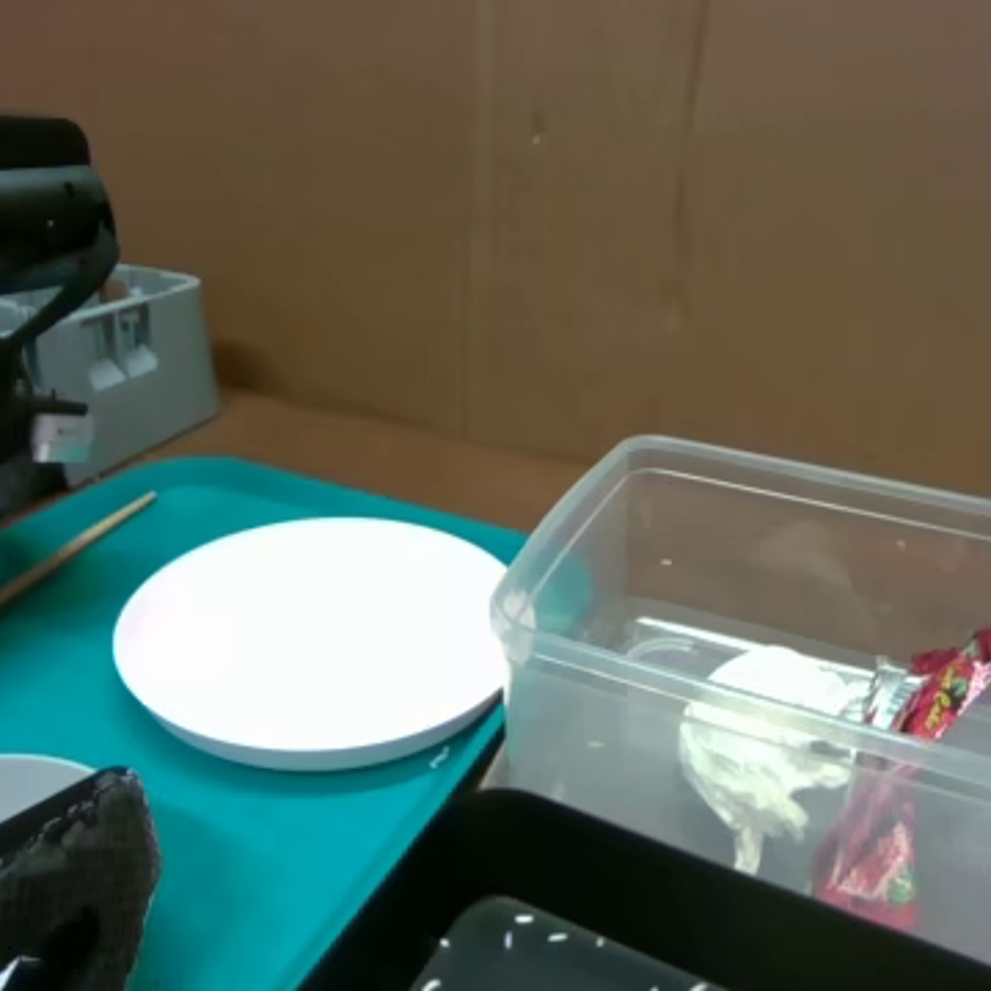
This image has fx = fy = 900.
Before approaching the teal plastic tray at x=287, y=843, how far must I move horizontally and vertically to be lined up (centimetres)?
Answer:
left: 10.4 cm, down: 17.4 cm
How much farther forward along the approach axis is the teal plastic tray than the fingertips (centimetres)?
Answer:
16.4 cm
